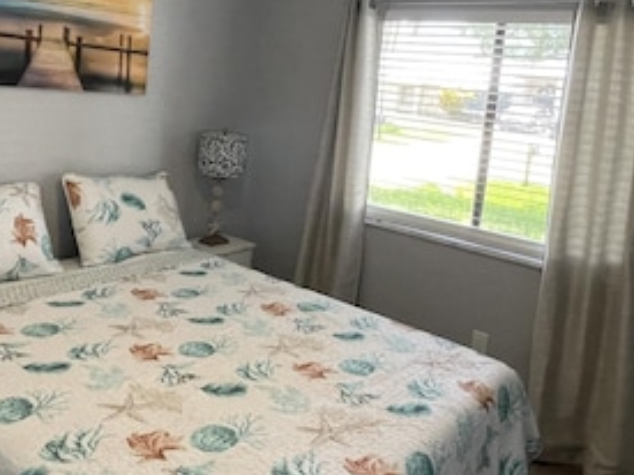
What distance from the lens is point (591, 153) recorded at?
2415 mm

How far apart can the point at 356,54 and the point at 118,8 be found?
1199 millimetres

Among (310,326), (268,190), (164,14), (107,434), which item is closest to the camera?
(107,434)

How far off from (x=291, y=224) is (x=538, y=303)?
58.5 inches

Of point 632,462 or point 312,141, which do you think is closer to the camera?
point 632,462

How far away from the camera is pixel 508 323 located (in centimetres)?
282

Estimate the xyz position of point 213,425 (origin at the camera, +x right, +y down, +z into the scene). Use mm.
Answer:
(-258, 454, 1592)

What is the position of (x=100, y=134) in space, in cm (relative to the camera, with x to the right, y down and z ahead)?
(-104, -52, 283)

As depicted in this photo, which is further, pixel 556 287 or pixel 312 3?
pixel 312 3

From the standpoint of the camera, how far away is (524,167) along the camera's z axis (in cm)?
271

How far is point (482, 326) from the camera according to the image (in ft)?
9.52

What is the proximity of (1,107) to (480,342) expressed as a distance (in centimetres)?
239

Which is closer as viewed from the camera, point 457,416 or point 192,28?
point 457,416

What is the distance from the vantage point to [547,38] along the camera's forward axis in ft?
8.39

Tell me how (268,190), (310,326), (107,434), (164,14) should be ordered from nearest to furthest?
1. (107,434)
2. (310,326)
3. (164,14)
4. (268,190)

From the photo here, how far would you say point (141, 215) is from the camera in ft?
9.19

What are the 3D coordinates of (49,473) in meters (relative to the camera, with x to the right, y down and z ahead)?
(-0.57, 0.48, 1.37)

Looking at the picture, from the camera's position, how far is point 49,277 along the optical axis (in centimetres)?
246

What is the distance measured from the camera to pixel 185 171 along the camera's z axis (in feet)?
10.8

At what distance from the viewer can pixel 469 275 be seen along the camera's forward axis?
2.91m

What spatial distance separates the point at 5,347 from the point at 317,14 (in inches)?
90.0

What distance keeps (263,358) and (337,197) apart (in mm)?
1422

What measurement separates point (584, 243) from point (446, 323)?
2.70 ft
